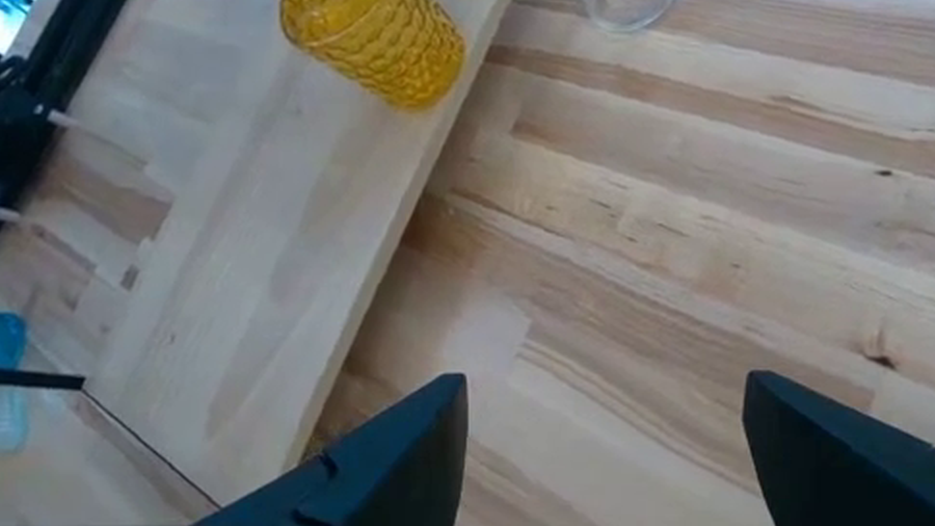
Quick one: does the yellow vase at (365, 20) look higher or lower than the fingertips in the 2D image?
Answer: higher
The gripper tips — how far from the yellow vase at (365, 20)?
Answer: roughly 0.26m
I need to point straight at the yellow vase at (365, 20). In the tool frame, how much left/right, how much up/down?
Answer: 0.10m left, 0.07m up
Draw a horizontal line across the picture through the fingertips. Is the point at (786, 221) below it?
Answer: no
